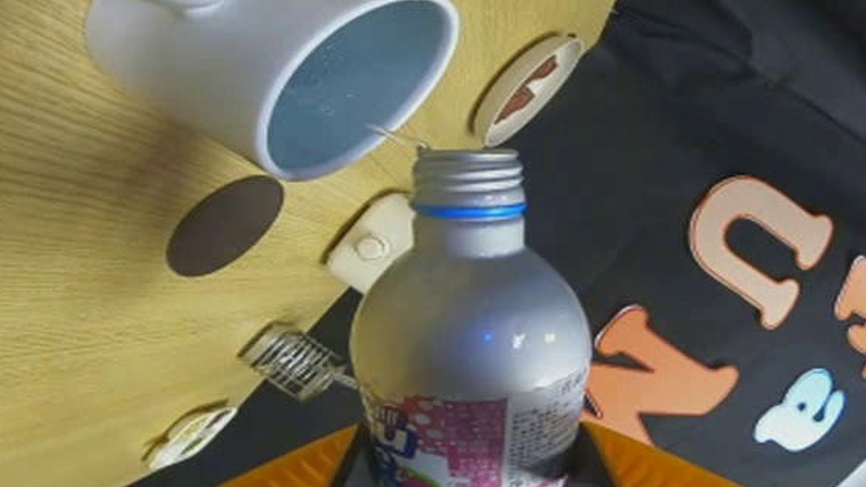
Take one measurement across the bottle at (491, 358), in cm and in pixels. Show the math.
Physical size ≈ 5.9 cm
Opposite edges: (352, 358), (590, 358)
Apparent size = 590 - 352 = 238 px
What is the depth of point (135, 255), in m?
0.226
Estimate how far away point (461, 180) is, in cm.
11.0
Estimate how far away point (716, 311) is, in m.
0.655
